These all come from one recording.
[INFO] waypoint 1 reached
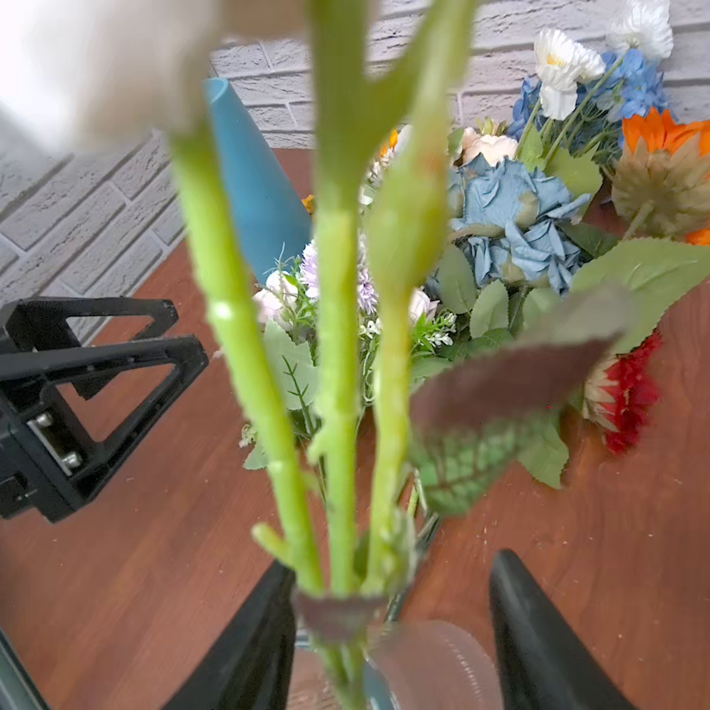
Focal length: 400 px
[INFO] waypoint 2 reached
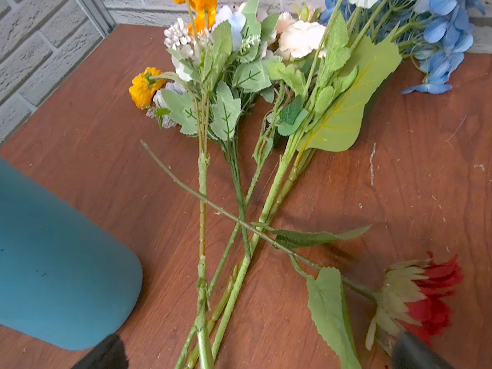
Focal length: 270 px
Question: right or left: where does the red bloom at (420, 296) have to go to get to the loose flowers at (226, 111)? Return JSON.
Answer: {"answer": "left"}

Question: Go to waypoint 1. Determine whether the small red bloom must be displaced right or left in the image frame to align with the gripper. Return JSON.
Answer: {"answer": "left"}

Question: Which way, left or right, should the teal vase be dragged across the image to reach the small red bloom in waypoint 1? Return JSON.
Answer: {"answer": "right"}

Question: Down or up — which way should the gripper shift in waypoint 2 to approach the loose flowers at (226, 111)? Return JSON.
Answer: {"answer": "up"}

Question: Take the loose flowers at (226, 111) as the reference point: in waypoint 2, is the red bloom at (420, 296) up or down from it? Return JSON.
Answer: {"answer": "down"}

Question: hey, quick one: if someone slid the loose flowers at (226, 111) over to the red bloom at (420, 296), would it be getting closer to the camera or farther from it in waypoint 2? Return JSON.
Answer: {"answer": "closer"}

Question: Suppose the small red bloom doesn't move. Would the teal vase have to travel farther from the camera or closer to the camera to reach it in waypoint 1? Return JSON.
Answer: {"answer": "closer"}

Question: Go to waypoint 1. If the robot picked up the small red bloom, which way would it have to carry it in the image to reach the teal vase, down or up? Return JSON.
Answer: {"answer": "up"}

